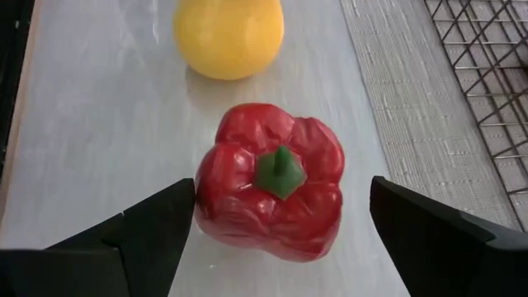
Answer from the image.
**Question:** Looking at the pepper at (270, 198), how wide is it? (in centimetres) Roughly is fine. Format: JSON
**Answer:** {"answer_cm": 6}

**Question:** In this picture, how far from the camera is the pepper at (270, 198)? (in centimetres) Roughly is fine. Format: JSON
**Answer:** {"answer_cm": 10}

